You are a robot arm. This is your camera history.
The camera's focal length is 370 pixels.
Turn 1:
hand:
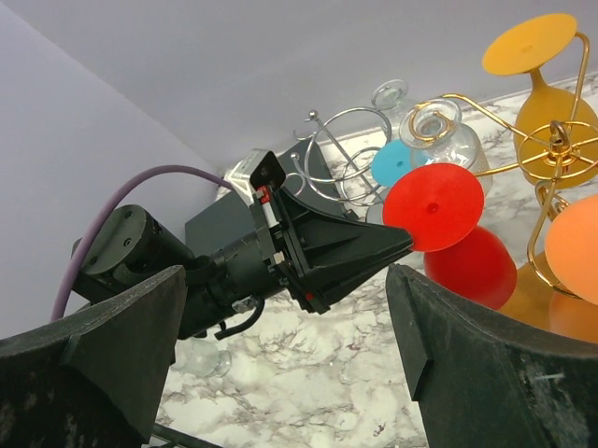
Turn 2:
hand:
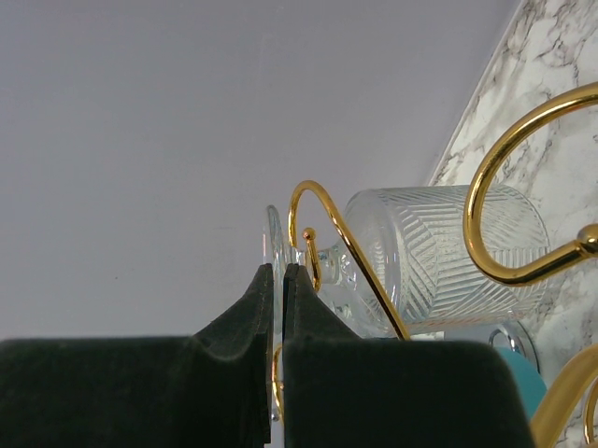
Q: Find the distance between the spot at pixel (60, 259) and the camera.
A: approximately 524 millimetres
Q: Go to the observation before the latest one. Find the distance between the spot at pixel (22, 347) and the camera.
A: approximately 70 millimetres
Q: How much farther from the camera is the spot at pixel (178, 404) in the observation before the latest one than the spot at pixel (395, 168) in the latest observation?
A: 231 millimetres
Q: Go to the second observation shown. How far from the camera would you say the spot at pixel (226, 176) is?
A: approximately 503 millimetres
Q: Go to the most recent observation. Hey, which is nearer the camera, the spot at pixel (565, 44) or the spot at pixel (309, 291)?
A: the spot at pixel (309, 291)
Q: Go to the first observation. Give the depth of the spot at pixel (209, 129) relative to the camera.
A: approximately 1022 millimetres
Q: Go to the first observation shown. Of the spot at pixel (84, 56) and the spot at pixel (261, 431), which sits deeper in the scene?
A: the spot at pixel (84, 56)
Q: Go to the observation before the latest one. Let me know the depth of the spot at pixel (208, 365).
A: approximately 746 millimetres
